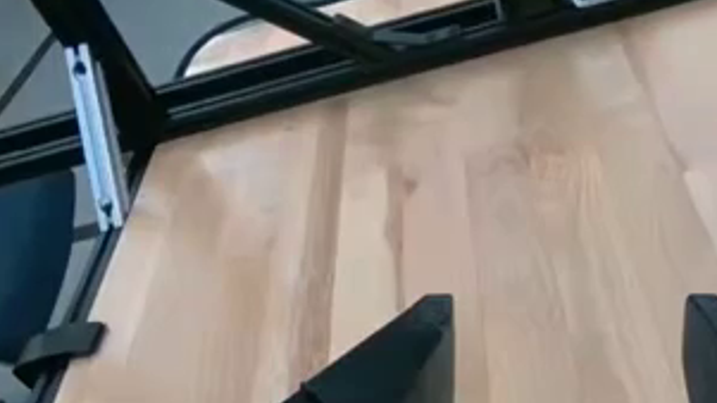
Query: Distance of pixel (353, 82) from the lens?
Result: ~677 millimetres
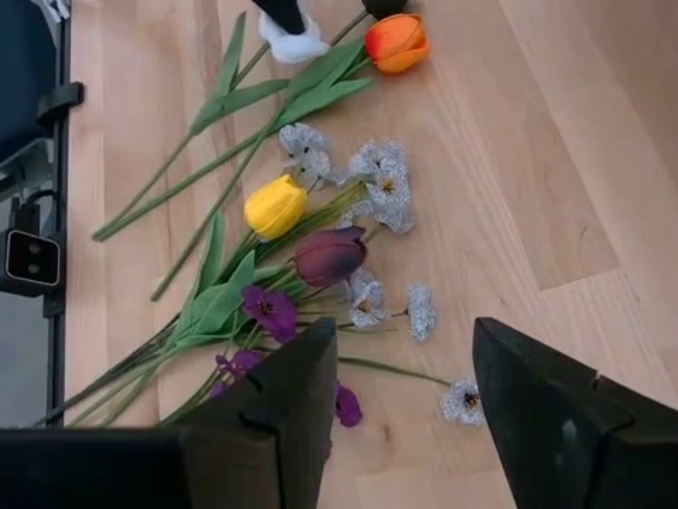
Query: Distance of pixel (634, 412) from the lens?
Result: ~60 millimetres
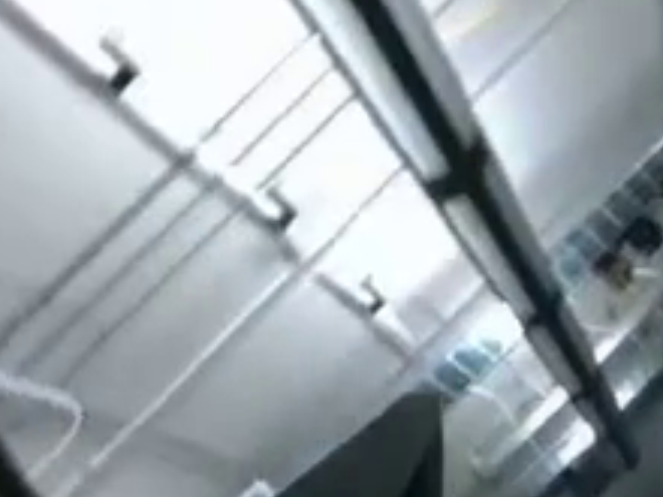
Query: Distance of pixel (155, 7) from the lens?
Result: ~2437 millimetres
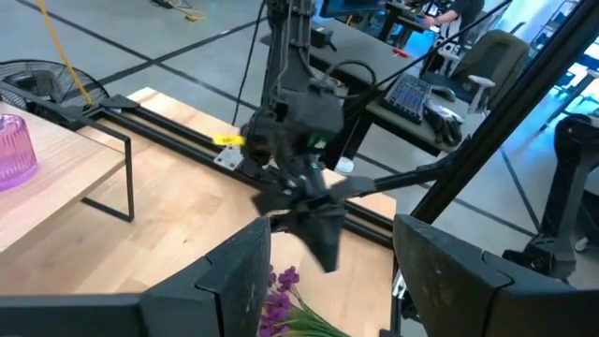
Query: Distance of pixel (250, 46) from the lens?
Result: ~3644 millimetres
